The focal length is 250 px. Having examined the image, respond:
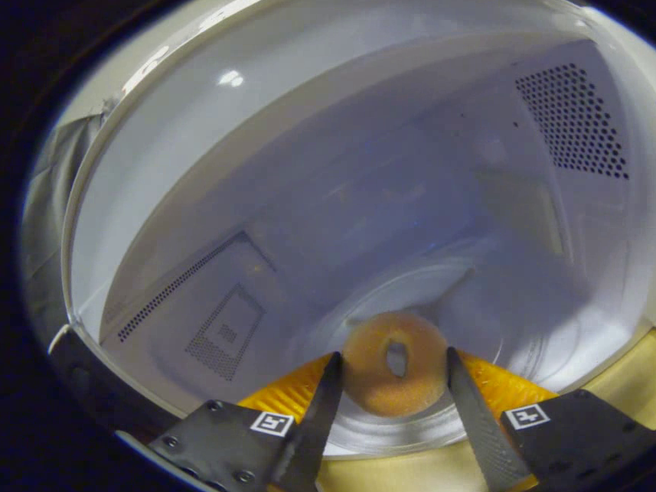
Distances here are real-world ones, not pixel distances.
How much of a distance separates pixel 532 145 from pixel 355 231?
219 mm

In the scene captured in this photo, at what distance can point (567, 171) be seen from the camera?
72mm

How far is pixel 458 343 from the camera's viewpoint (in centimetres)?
14.9

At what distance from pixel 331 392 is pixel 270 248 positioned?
0.22 metres

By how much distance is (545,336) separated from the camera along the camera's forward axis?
102mm

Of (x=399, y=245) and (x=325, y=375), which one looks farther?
(x=399, y=245)

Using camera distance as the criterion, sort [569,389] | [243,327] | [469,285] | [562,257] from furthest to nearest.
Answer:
[243,327], [469,285], [562,257], [569,389]

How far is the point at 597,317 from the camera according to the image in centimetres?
7.6

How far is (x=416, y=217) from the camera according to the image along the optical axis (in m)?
0.27

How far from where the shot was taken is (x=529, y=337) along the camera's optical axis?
111 millimetres

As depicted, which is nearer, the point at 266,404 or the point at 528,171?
the point at 266,404

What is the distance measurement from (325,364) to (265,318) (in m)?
0.18

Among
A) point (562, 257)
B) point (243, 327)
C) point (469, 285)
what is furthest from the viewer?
point (243, 327)

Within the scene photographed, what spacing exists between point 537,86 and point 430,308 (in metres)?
0.21

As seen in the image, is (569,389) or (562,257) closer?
(569,389)

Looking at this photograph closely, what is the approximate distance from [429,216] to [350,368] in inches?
8.51

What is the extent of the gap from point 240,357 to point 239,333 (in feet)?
0.11

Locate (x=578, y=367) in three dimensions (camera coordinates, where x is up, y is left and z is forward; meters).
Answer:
(-0.083, -0.136, 0.066)

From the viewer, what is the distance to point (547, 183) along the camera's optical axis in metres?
0.10

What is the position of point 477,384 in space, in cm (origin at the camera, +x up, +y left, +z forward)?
(-6.8, -5.9, 7.4)

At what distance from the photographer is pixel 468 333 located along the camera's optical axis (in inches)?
5.94

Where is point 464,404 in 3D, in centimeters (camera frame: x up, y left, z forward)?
(-8.2, -5.5, 7.6)

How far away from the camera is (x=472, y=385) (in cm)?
7.5
